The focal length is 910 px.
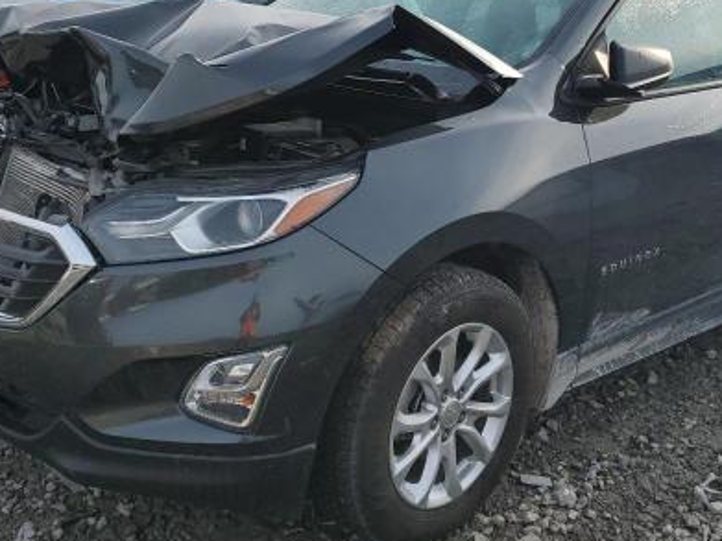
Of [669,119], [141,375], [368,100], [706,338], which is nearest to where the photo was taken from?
[141,375]

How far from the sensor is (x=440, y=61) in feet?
8.93

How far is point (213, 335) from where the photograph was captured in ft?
6.83

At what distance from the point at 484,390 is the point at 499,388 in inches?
1.7

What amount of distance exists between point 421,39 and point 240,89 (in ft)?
1.66

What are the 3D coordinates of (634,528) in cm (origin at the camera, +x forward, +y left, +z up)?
(279, -83, -78)

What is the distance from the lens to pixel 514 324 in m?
2.58

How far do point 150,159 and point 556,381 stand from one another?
1.42 meters

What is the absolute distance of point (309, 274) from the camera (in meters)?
2.12

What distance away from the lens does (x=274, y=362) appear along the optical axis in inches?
83.5

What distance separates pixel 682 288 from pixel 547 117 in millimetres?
985

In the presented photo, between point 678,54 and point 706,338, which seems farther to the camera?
point 706,338

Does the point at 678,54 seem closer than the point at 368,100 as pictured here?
No

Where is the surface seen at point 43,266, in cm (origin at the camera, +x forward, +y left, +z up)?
(220, 76, 1)

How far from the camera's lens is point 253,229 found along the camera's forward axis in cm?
212

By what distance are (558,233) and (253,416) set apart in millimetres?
1055

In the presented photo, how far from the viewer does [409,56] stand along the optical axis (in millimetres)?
2864

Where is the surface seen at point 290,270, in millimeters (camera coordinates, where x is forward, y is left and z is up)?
(2103, 161, 1)

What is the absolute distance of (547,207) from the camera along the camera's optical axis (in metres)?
2.58

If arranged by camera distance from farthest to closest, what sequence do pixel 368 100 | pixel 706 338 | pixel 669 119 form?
pixel 706 338
pixel 669 119
pixel 368 100

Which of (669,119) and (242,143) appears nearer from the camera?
(242,143)

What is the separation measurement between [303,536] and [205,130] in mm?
1186

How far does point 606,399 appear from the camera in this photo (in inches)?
141
